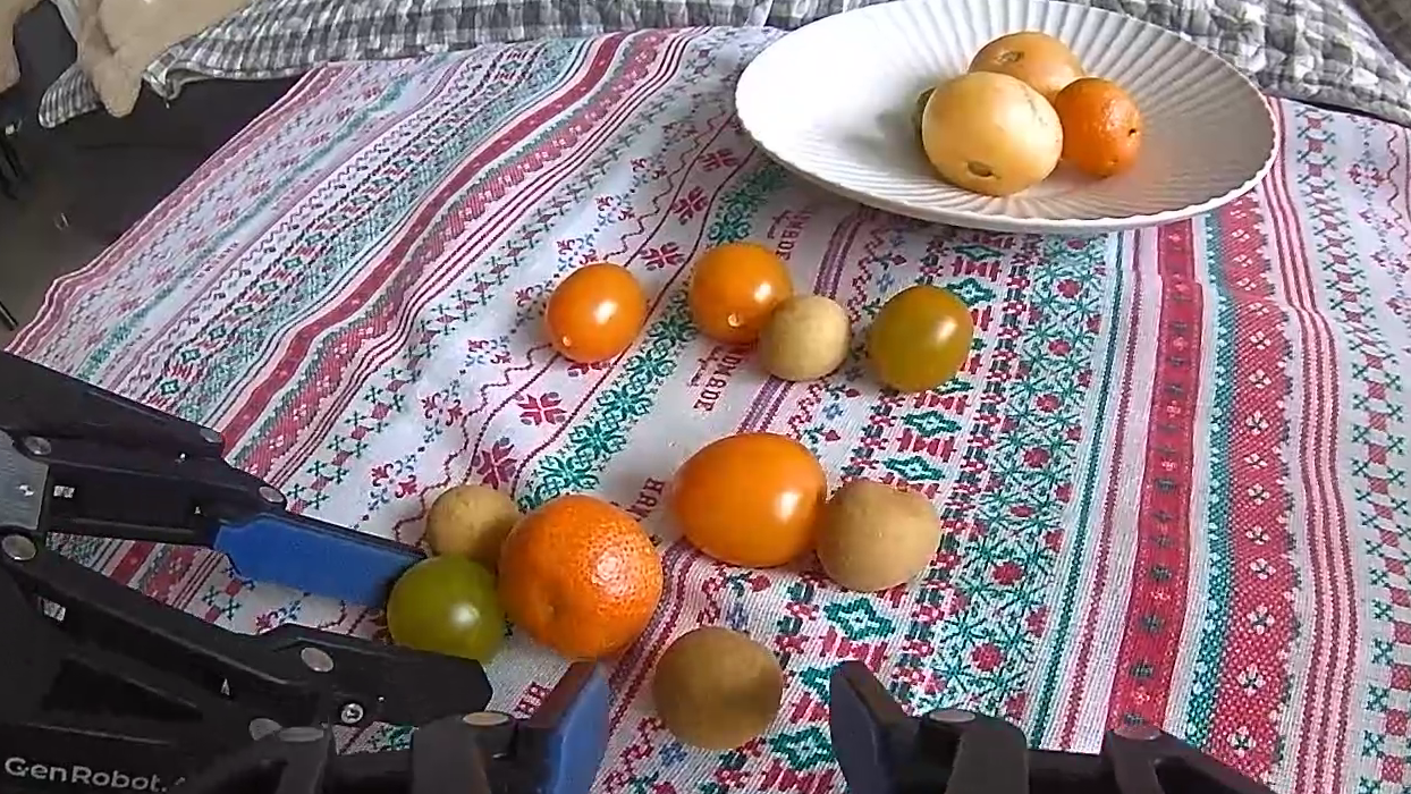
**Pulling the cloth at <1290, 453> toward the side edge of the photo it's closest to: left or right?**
right

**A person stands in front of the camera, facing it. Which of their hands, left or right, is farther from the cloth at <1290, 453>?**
right

